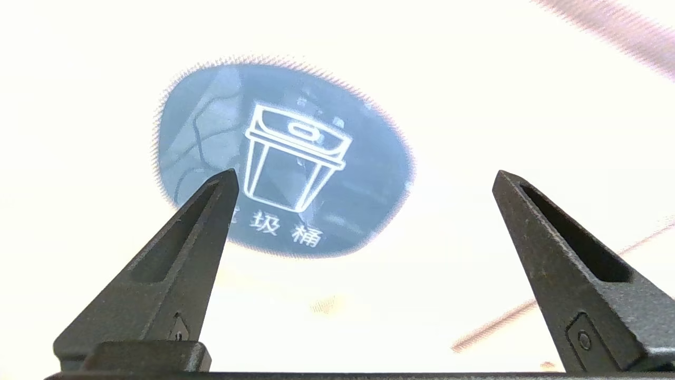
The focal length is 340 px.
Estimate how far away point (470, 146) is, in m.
0.124
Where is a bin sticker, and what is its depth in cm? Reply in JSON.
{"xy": [285, 159], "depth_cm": 12.8}
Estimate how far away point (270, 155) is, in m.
0.126
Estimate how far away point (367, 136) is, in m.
0.121
